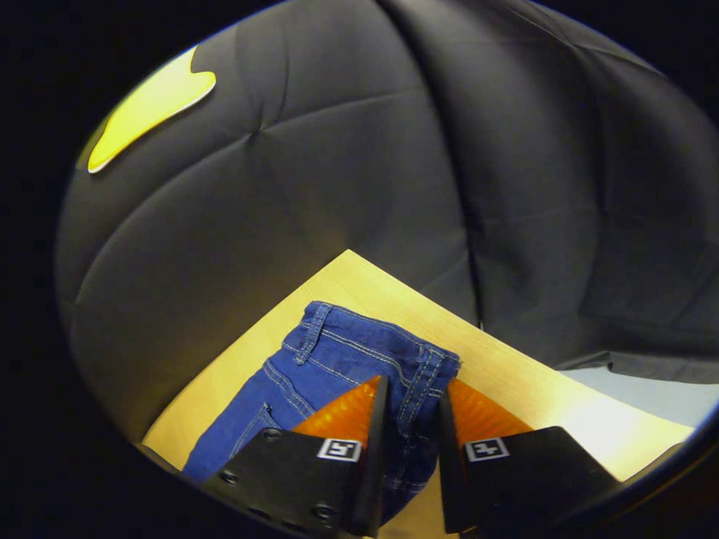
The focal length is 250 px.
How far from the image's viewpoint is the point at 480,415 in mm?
68

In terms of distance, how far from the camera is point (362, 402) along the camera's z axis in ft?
0.317

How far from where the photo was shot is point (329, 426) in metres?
0.075

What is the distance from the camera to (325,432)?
71mm

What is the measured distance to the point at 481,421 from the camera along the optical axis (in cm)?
6.4
